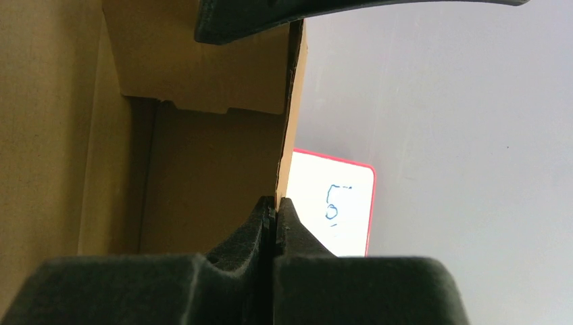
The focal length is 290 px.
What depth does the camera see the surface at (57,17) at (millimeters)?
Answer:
110 mm
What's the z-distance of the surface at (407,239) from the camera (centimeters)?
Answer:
62.9 cm
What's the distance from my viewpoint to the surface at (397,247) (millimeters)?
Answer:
635 mm
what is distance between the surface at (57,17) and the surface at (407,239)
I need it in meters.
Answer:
0.660 m
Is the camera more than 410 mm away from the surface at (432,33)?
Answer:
yes
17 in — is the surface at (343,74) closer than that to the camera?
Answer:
no
